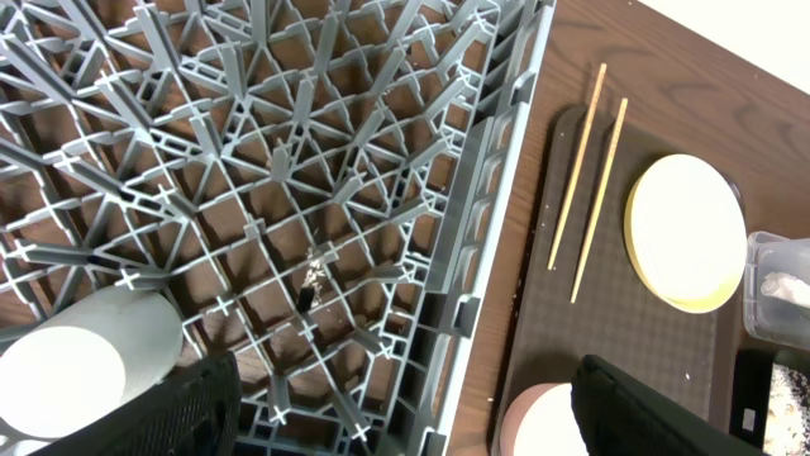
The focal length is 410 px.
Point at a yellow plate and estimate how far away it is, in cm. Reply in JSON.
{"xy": [685, 226], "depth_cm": 49.2}
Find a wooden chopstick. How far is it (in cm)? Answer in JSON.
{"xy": [623, 108], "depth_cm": 48.0}
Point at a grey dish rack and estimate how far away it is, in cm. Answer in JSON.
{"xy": [260, 146], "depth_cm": 34.1}
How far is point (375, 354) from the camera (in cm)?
33.7
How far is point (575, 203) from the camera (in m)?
0.449
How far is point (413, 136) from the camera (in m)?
0.387
